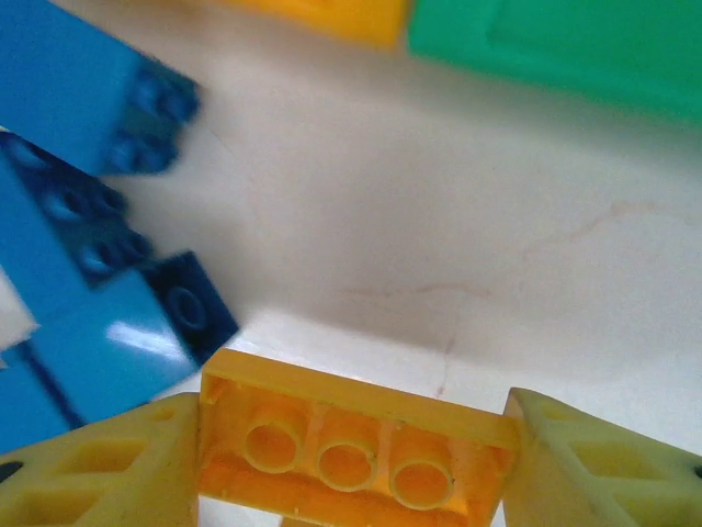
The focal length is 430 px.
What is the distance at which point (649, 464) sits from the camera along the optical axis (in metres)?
0.068

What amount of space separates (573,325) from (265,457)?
3.83 inches

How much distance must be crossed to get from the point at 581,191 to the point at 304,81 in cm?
8.6

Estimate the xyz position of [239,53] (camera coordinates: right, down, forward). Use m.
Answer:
(-0.032, -0.061, 0.125)

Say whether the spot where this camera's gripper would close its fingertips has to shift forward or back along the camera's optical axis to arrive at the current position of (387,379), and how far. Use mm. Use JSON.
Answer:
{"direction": "forward", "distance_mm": 45}

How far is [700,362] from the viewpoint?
0.423ft

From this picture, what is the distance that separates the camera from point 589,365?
13.2 centimetres

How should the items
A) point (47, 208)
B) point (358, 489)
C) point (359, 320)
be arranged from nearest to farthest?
point (358, 489), point (47, 208), point (359, 320)

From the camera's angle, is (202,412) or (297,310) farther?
(297,310)

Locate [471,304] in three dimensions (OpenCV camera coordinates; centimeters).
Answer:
(3.7, 1.3, 13.2)

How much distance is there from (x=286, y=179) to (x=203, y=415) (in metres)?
0.072

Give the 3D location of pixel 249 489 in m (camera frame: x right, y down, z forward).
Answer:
(-0.022, 0.049, 0.093)

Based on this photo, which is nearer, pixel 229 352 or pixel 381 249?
pixel 229 352

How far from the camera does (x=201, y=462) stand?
0.300ft

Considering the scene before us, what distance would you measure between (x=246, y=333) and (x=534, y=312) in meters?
0.091

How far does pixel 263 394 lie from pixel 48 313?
6.7 centimetres

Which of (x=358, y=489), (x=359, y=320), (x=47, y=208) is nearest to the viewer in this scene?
(x=358, y=489)

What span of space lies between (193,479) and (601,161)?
13.1cm

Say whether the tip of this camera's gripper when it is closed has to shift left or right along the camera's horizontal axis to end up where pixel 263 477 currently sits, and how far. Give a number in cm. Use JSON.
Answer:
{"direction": "left", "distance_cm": 2.0}

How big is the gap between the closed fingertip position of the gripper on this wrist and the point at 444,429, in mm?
20

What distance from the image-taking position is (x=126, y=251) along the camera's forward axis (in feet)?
0.406

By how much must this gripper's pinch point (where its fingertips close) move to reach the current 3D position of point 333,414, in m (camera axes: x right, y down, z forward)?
(-0.004, -0.003, -0.006)

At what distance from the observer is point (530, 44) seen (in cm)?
8.4

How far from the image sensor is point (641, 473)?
0.071 meters

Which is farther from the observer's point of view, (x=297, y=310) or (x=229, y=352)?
(x=297, y=310)

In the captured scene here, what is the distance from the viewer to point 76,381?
0.115 metres

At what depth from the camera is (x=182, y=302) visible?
121mm
